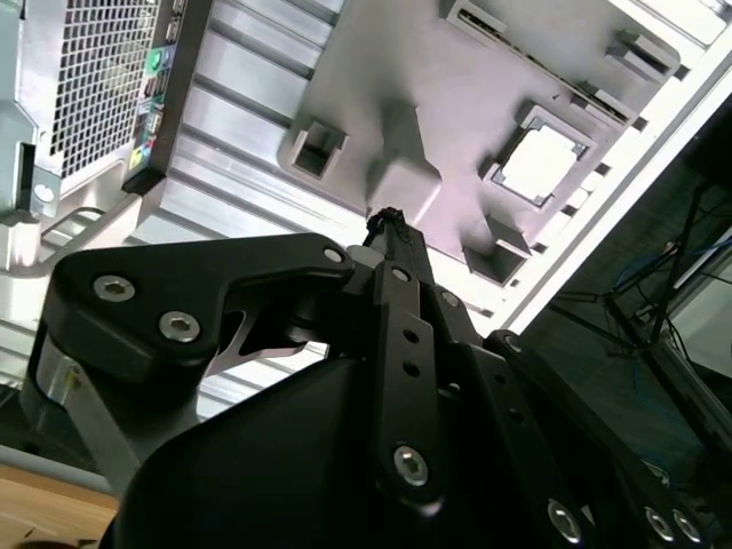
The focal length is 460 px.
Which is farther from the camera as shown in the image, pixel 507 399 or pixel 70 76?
pixel 70 76

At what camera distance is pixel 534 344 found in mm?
1517

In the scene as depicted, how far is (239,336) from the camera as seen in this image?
0.101 metres

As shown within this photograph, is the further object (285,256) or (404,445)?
(285,256)

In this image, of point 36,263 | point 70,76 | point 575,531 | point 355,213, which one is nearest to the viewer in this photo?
point 575,531

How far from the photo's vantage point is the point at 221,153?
359mm

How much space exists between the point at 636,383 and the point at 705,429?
785 millimetres

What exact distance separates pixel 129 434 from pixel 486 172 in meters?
0.315

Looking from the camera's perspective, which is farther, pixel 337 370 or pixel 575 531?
pixel 337 370

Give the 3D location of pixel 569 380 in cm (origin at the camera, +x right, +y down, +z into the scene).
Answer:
(72.7, 38.9, 160.4)

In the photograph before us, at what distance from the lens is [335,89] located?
32.5 cm

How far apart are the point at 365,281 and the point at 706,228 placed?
1506mm

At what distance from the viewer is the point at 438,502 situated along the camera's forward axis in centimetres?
6.3

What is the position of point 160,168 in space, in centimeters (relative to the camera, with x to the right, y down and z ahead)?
(-15.8, -7.9, 34.9)

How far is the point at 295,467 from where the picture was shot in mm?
65

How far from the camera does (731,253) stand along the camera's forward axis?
1174 millimetres

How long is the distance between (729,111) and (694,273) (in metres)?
0.407

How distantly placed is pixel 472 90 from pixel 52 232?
280mm

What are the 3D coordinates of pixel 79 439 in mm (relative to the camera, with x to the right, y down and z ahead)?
(-52, 31, 81)

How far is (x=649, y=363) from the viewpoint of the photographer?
3.457 ft

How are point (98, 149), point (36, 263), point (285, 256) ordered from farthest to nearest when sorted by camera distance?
point (98, 149) > point (36, 263) > point (285, 256)

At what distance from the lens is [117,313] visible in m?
0.072

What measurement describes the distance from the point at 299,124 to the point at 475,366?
28.5 cm
